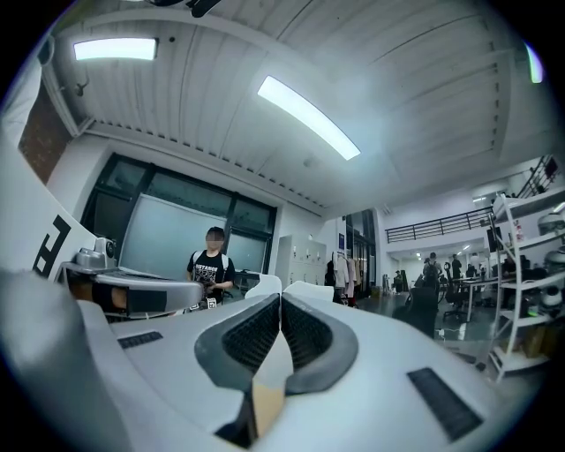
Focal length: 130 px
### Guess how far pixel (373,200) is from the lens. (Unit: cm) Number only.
226.4

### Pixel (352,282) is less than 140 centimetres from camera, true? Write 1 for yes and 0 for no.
0

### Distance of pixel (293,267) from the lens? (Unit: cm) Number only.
207.3

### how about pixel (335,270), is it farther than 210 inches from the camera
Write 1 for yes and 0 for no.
0

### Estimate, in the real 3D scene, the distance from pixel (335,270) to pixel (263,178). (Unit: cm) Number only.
251.3

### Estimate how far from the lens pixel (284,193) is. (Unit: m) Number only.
2.706

